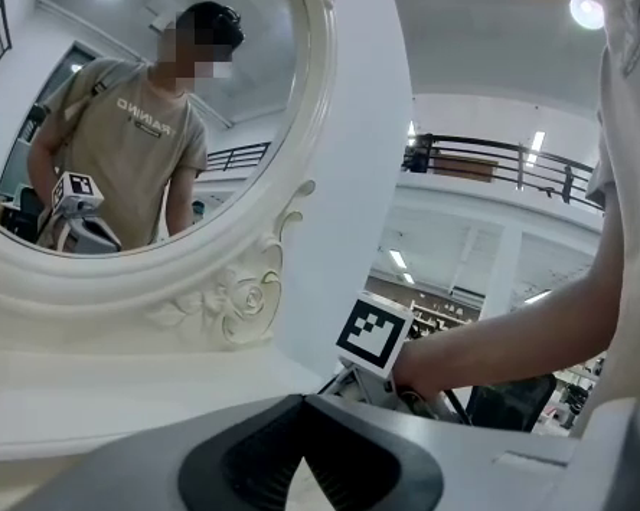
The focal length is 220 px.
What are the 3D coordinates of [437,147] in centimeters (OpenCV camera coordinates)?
(191.0, -180.1, 325.7)

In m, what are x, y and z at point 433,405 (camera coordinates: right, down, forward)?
(0.113, 0.141, 0.168)

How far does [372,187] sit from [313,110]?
409mm

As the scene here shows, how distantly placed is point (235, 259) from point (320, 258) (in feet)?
0.86

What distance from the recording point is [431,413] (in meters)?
0.16

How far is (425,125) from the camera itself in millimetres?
3688

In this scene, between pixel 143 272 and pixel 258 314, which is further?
pixel 258 314

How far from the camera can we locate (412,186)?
9.645 ft

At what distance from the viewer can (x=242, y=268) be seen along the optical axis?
0.31 metres

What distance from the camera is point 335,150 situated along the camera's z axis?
0.47 meters

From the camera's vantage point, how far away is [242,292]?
0.992 feet

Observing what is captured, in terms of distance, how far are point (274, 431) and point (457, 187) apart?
329.4 centimetres

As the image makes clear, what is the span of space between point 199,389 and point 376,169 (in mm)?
772

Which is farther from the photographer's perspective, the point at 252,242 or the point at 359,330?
the point at 252,242

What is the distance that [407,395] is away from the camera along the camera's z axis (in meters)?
0.17

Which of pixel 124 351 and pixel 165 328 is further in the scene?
pixel 165 328

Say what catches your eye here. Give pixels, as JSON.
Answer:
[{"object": "mirror", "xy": [117, 84]}, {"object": "person", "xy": [136, 141]}]

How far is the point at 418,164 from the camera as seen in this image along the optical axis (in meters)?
3.29
